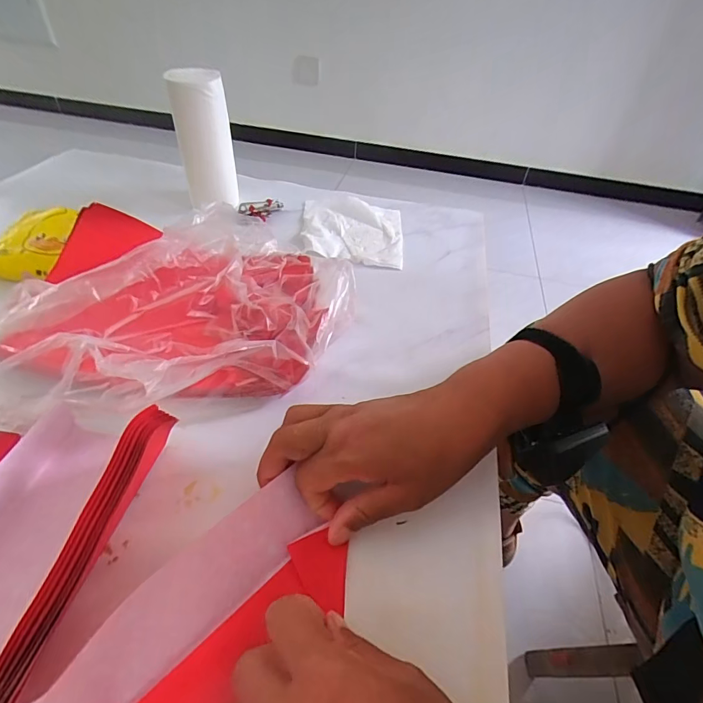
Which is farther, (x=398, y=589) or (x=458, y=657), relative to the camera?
(x=398, y=589)

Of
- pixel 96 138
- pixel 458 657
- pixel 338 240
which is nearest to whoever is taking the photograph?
pixel 458 657

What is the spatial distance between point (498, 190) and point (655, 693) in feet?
4.233

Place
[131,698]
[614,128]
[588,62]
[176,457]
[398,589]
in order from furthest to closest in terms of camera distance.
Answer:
[614,128]
[588,62]
[176,457]
[398,589]
[131,698]

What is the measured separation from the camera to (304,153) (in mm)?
1313

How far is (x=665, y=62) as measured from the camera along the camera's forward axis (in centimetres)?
111.5

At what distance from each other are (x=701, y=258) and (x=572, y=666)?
1.660ft

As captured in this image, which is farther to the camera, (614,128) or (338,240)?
(614,128)

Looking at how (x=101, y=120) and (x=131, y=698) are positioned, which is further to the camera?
(x=101, y=120)

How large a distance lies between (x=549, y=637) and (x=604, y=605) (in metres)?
0.098

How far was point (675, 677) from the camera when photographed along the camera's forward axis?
28.5cm

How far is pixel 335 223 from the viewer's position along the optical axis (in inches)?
21.13

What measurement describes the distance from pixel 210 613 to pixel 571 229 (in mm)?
1439

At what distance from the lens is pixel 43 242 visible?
1.351ft

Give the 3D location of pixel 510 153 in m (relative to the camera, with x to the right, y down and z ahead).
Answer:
(0.459, -0.573, 1.185)

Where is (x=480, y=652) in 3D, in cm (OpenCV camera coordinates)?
(7.4, 17.2, 23.4)

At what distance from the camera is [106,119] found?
1256mm

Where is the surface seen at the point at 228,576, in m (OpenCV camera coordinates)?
(-0.070, 0.128, 0.234)

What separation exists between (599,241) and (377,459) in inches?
54.05

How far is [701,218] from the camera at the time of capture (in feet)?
4.338

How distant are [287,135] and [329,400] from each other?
1.108 m

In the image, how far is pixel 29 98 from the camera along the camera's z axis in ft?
3.938

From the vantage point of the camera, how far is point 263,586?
0.240m
